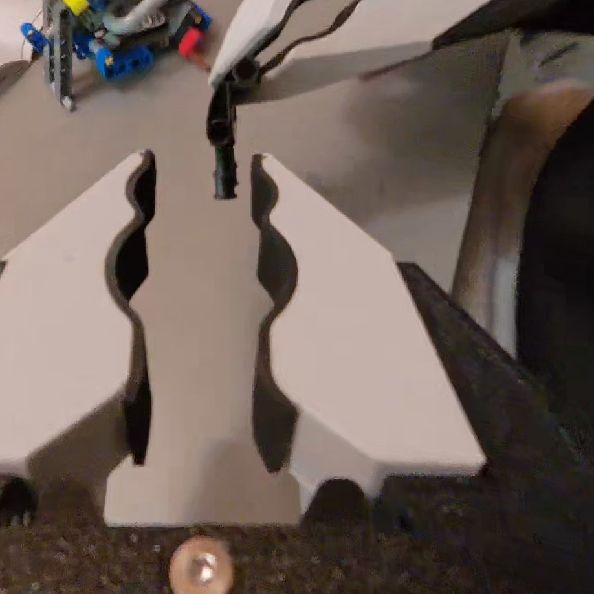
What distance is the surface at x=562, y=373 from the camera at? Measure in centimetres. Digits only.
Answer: 20.4
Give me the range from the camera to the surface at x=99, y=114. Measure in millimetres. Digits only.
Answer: 257
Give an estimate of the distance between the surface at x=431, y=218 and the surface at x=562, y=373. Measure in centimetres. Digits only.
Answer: 7.0
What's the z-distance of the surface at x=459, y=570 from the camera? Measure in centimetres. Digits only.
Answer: 5.9
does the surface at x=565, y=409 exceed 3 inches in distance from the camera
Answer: Yes.
